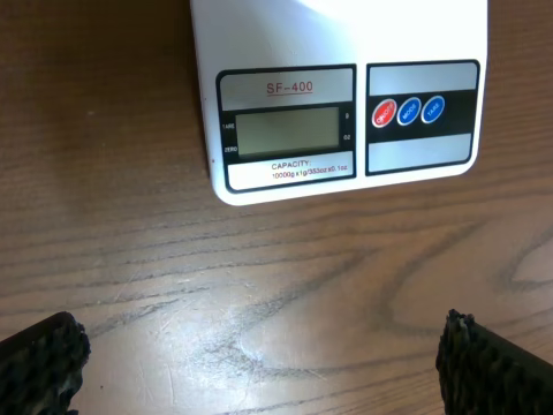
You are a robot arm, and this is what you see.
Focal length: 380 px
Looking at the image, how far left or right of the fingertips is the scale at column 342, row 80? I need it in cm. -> right: 3.6
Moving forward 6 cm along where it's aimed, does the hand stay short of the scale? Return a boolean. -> true
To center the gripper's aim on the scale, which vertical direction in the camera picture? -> up
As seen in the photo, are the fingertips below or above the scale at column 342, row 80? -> below
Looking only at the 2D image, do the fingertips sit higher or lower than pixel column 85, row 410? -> higher
